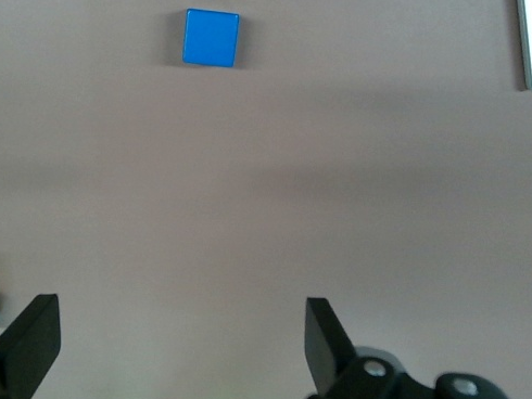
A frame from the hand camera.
Q: Vertical offset of the block at (210,39) w.r.t. gripper axis, gripper frame. [millimeters]
A: 141mm up.
Q: Estimate how much forward motion is left before the fingertips come level with the block at (210,39). [millimeters]
A: 250mm.
